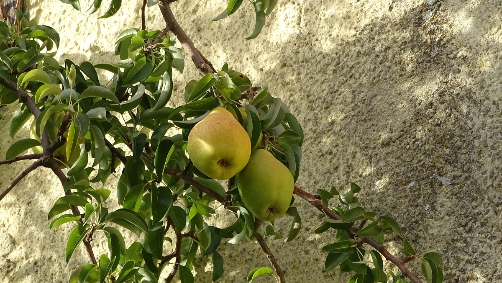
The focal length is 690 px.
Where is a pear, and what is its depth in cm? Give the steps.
Pixel: (218, 145)
Edges: (214, 108), (224, 179)
Size in the image = √((224 − 214)² + (179 − 108)²) = 72 px
True size ≈ 7.9 cm
Distance from the camera = focal length × true size ÷ size in the image = 690 × 7.9 ÷ 72 = 75.7 cm
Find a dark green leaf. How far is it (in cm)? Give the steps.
Pixel: (75, 240)
Edges: (66, 262), (83, 225)
Size in the image = √((83 − 66)² + (262 − 225)²) = 41 px
True size ≈ 5.0 cm
Distance from the camera = focal length × true size ÷ size in the image = 690 × 5.0 ÷ 41 = 84.1 cm
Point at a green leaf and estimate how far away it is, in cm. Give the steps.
Pixel: (253, 125)
Edges: (250, 105), (254, 147)
Size in the image = √((254 − 250)² + (147 − 105)²) = 42 px
True size ≈ 4.9 cm
Distance from the camera = focal length × true size ÷ size in the image = 690 × 4.9 ÷ 42 = 80.5 cm
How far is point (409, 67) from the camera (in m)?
1.040
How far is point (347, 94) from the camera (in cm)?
108.7
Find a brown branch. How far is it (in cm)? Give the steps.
Pixel: (68, 192)
Edges: (50, 157), (96, 263)
Size in the image = √((96 − 50)² + (263 − 157)²) = 116 px
True size ≈ 15.3 cm
Distance from the camera = focal length × true size ÷ size in the image = 690 × 15.3 ÷ 116 = 91.0 cm
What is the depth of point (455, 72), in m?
0.997
